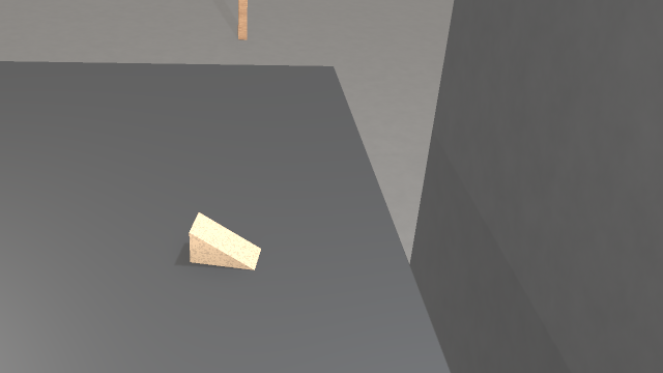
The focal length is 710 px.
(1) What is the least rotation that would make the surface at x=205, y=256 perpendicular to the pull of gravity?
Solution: 90°.
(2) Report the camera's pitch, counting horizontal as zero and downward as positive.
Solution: 32°.
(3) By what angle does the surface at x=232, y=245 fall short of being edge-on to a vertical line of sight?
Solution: 61°.
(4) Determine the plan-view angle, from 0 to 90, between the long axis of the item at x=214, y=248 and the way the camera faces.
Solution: 87°.
